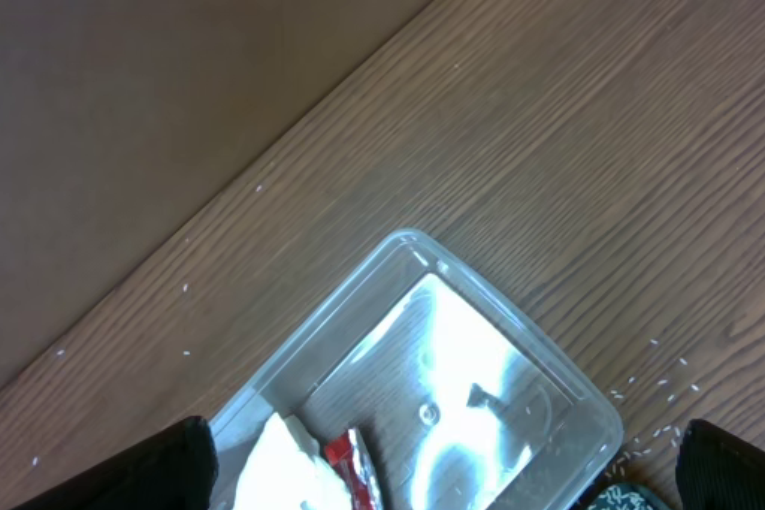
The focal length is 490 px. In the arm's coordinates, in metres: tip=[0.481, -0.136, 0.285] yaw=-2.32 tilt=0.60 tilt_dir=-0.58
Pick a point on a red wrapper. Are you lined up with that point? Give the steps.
Red wrapper: pixel (347, 455)
Spot straight below the gripper: (486, 373)
Error right in the picture ≈ -0.101 m
Error up in the picture ≈ -0.059 m
Picture right, in the arm's axes = (cos(yaw), sin(yaw)) = (cos(-2.32), sin(-2.32)) = (-0.681, -0.732)
Picture up, in the arm's axes = (-sin(yaw), cos(yaw)) = (0.732, -0.681)
Move = error right × picture right + error up × picture up = -0.101 × (-0.681, -0.732) + (-0.059) × (0.732, -0.681) = (0.026, 0.114) m
Goal = tip + move = (0.481, -0.136) + (0.026, 0.114) = (0.507, -0.022) m
Length of the move = √(0.026² + 0.114²) = 0.117 m
Lined up (within 0.02 m)? 0.117 ≥ 0.02, so no
